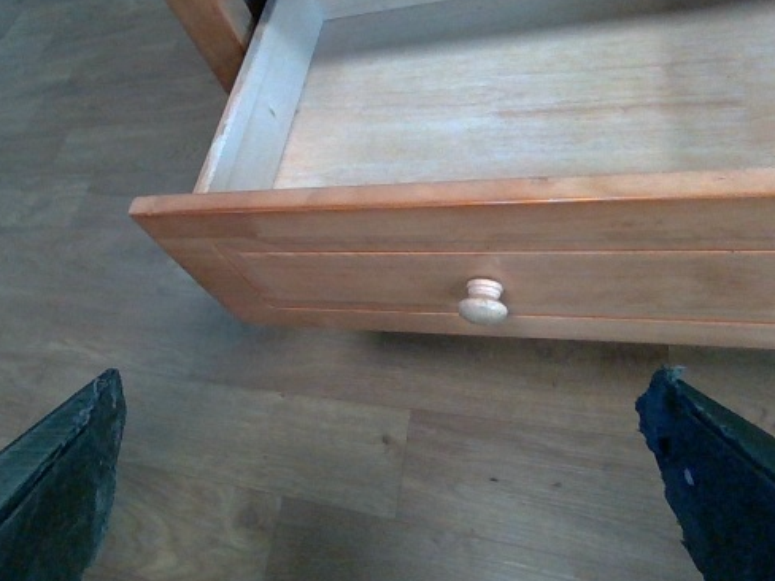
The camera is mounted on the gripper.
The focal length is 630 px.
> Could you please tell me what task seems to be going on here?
The gripper seems to be opening or closing a drawer, or getting ready to use it.
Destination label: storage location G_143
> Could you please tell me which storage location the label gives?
The label gives storage location G_143.
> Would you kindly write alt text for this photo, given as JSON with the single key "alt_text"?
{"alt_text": "An open, empty wooden drawer with a round knob above a wood-look floor, with two dark gripper fingers at the lower edges."}
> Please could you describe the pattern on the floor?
The floor has a wood-grain plank pattern with visible seams and a few dark knot-like spots.
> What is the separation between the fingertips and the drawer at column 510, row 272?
0.231 m.
